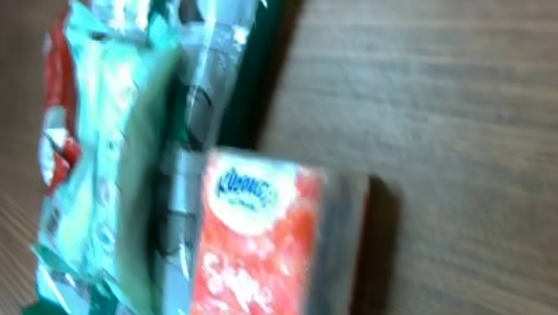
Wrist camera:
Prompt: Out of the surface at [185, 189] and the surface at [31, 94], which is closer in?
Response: surface at [185, 189]

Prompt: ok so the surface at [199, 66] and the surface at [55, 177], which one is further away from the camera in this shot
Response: surface at [55, 177]

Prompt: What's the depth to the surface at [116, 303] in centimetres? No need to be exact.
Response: 22

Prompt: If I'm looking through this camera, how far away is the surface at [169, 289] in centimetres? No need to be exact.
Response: 19

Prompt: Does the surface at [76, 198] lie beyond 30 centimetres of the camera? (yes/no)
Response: no

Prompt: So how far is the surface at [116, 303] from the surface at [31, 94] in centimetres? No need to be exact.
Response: 18

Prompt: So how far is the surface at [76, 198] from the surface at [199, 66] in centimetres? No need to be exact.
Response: 8

